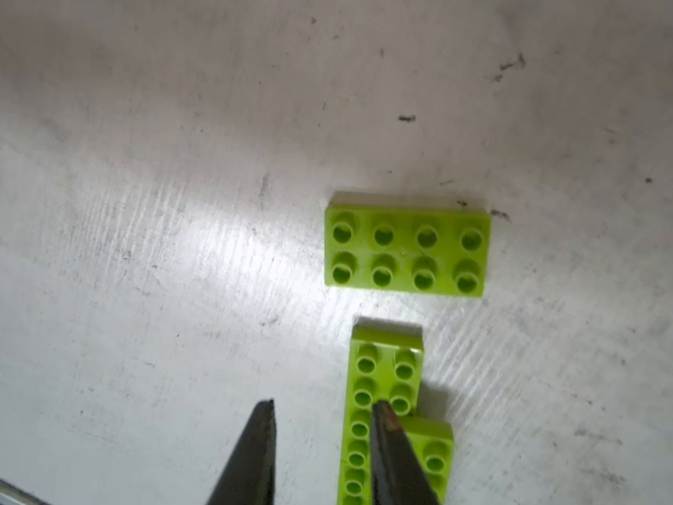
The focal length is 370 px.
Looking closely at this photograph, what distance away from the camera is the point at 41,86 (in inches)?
6.00

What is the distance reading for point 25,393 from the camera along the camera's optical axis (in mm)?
212

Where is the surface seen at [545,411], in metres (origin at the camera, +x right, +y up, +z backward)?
(0.095, -0.067, -0.178)

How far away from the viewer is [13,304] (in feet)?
0.631

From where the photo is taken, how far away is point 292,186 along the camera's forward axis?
15.6cm

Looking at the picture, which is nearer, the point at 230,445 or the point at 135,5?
the point at 135,5

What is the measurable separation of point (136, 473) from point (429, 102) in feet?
0.806

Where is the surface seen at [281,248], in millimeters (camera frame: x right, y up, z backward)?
(-25, 2, -165)

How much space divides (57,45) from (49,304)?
12.1cm

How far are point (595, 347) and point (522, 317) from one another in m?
0.033

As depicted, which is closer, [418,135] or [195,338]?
[418,135]

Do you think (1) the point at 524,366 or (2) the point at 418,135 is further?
(1) the point at 524,366

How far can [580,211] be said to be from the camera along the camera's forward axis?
0.485 ft

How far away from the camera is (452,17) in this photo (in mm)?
130

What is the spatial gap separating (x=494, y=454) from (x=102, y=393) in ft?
0.678

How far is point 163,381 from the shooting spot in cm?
19.7

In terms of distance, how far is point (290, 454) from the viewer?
0.201 meters
